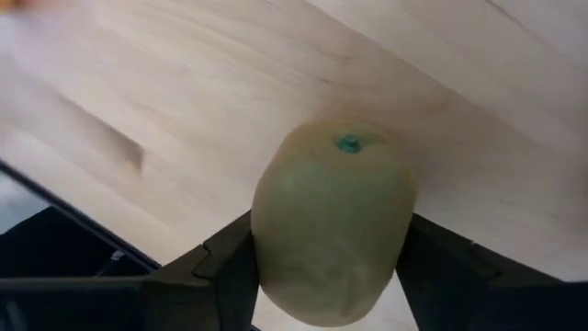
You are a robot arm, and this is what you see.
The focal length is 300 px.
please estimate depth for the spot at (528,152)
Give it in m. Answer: Depth: 0.087 metres.
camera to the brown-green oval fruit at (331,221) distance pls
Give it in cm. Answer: 7.2 centimetres from the camera.
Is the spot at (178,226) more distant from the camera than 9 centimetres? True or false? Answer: True
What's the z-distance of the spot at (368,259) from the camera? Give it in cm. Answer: Somewhere near 7.5 centimetres.
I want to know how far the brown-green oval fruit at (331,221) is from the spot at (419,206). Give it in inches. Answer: About 2.1 inches apart.
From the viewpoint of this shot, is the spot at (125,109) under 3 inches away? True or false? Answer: False
